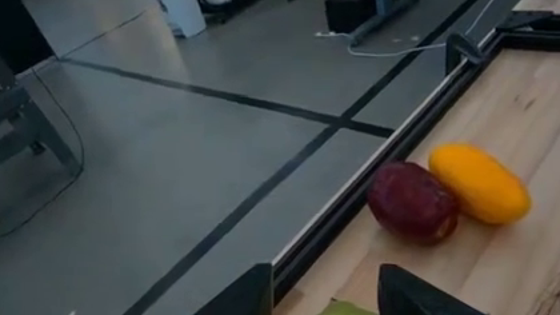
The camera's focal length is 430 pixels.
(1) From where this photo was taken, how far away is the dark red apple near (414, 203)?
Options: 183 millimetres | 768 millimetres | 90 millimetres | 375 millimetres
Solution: 375 millimetres
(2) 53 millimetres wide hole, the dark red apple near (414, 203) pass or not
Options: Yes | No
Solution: No
